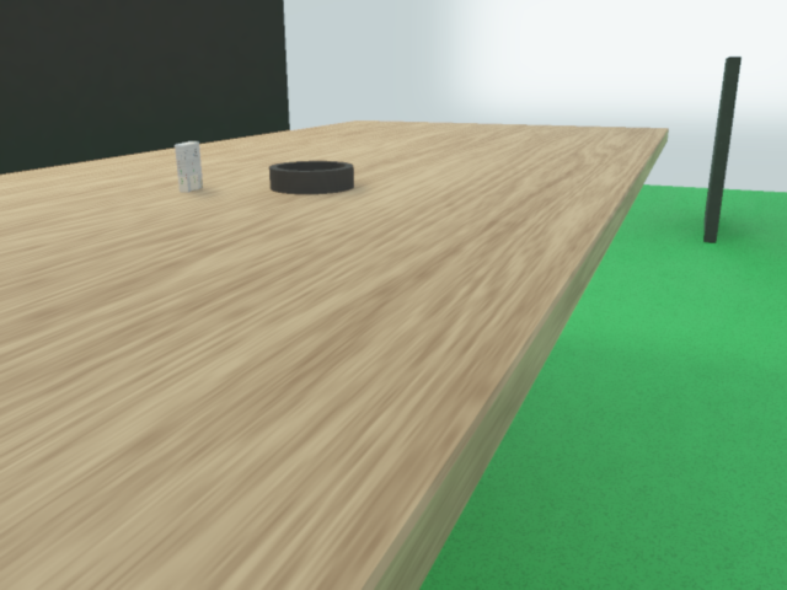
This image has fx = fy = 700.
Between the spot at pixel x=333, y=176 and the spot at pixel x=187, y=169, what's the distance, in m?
0.157
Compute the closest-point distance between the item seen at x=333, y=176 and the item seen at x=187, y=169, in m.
0.076
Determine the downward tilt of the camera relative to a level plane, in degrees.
18
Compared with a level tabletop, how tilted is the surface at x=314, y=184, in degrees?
90
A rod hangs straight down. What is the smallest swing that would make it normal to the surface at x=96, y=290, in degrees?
0
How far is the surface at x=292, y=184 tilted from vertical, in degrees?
0
